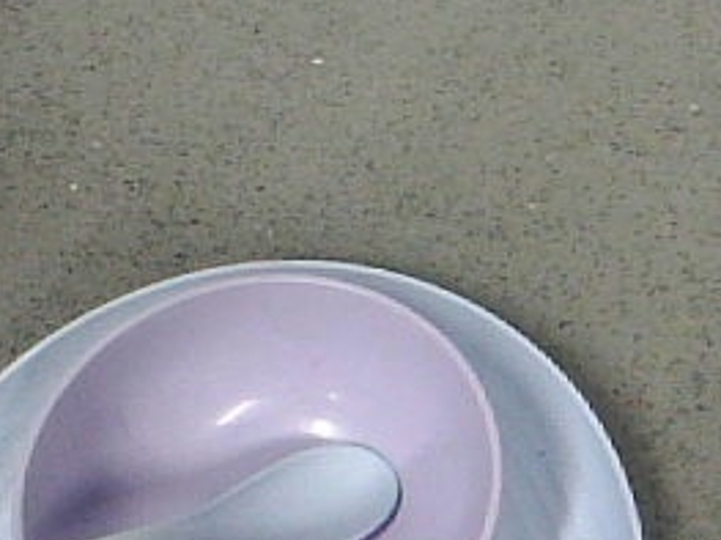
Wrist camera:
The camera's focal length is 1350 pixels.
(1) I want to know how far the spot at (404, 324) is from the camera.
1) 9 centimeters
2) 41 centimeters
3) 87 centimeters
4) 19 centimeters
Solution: 2
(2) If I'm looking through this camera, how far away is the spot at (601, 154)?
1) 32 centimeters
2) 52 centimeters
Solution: 2
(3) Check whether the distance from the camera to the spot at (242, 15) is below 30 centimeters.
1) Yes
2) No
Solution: 2
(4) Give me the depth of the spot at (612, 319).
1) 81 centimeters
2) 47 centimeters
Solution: 2
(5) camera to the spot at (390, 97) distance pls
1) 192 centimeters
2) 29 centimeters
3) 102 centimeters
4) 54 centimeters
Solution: 4
